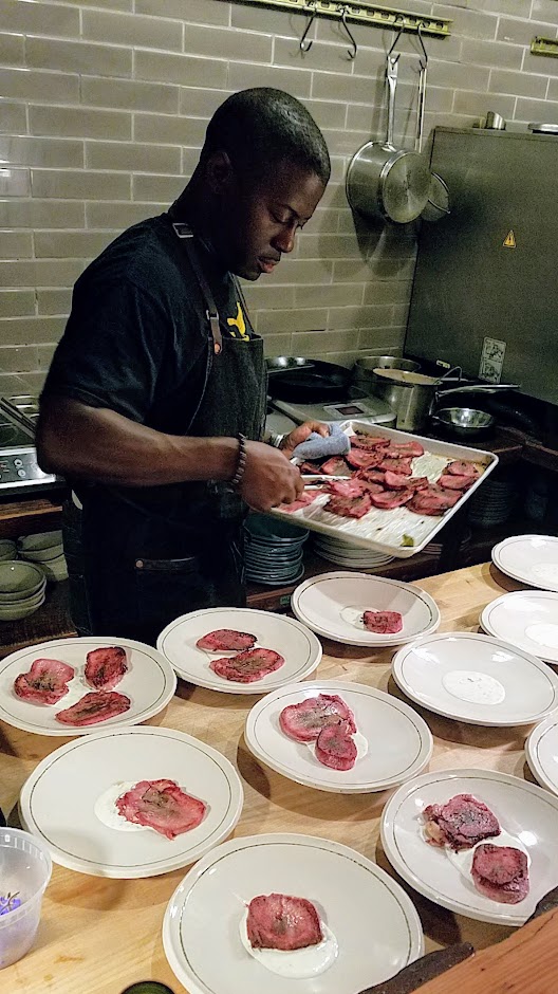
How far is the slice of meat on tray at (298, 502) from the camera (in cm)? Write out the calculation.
Endpoints: (277, 513), (316, 489)
Physical size ≈ 11.7 cm
Size in pixels = √((316 − 277)² + (513 − 489)²) = 46 px
Focal length ≈ 840 px
Depth = focal length × physical size / size in pixels = 840 × 11.7 / 46 = 213.7 cm
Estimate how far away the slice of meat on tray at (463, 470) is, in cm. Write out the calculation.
Endpoints: (445, 467), (479, 472)
Physical size ≈ 9.6 cm
Size in pixels = √((479 − 445)² + (472 − 467)²) = 34 px
Depth = focal length × physical size / size in pixels = 840 × 9.6 / 34 = 237.2 cm
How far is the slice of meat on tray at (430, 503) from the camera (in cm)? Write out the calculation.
Endpoints: (406, 506), (461, 494)
Physical size ≈ 14.4 cm
Size in pixels = √((461 − 406)² + (506 − 494)²) = 56 px
Depth = focal length × physical size / size in pixels = 840 × 14.4 / 56 = 216.0 cm
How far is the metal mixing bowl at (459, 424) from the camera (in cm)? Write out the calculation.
Endpoints: (431, 419), (493, 426)
Physical size ≈ 26.3 cm
Size in pixels = √((493 − 431)² + (426 − 419)²) = 62 px
Depth = focal length × physical size / size in pixels = 840 × 26.3 / 62 = 356.3 cm
